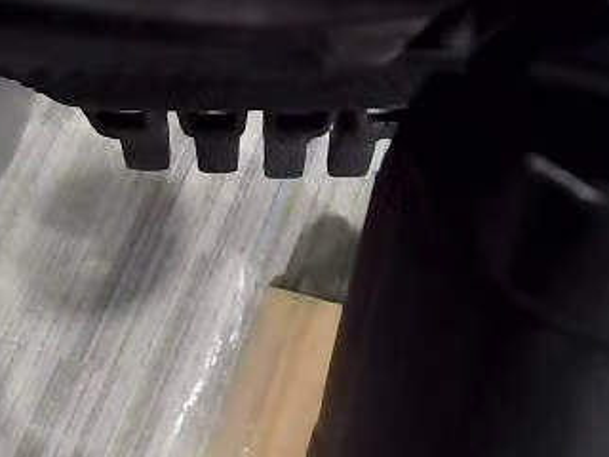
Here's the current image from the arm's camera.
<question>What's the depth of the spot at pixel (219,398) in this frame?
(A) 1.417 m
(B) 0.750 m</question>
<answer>B</answer>
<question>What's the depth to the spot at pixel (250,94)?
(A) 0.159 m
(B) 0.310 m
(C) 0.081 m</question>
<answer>C</answer>
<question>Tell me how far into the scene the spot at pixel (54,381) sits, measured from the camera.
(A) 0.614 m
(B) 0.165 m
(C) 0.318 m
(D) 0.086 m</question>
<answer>A</answer>
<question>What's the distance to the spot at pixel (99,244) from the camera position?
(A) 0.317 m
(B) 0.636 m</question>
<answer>B</answer>
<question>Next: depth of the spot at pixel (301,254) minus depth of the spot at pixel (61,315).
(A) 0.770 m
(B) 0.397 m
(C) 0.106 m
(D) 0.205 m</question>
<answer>D</answer>
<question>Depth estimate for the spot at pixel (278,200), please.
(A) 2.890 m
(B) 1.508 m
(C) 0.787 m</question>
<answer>C</answer>
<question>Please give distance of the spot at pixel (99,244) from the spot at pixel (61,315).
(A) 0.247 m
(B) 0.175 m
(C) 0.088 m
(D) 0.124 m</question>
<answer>C</answer>
